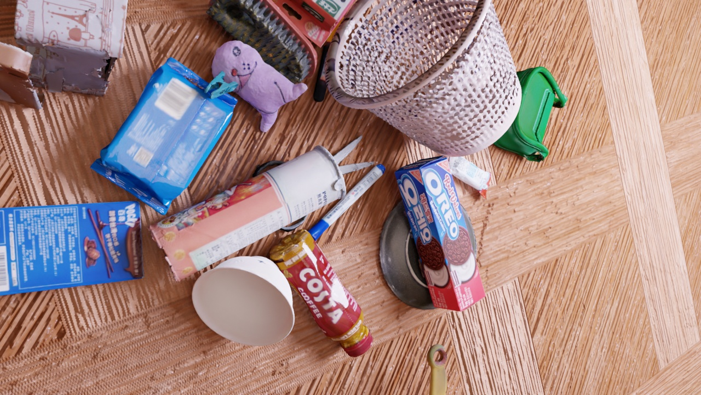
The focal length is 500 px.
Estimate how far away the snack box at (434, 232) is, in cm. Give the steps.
Edge pixels: (420, 159), (463, 310)
Real size across the line of sight ≈ 21.5 cm
Size in the image = √((463 - 420)² + (310 - 159)²) = 157 px
Distance = focal length × real size / size in the image = 500 × 21.5 / 157 = 68.5 cm
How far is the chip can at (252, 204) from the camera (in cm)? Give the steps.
Edge pixels: (157, 244), (354, 146)
Real size across the line of sight ≈ 25.2 cm
Size in the image = √((354 - 157)² + (244 - 146)²) = 220 px
Distance = focal length × real size / size in the image = 500 × 25.2 / 220 = 57.3 cm
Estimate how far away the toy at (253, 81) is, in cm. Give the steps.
Edge pixels: (219, 46), (281, 106)
Real size across the line of sight ≈ 10.3 cm
Size in the image = √((281 - 219)² + (106 - 46)²) = 86 px
Distance = focal length × real size / size in the image = 500 × 10.3 / 86 = 59.9 cm
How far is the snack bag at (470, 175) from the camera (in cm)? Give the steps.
Edge pixels: (448, 158), (488, 187)
Real size across the line of sight ≈ 7.5 cm
Size in the image = √((488 - 448)² + (187 - 158)²) = 49 px
Distance = focal length × real size / size in the image = 500 × 7.5 / 49 = 76.5 cm
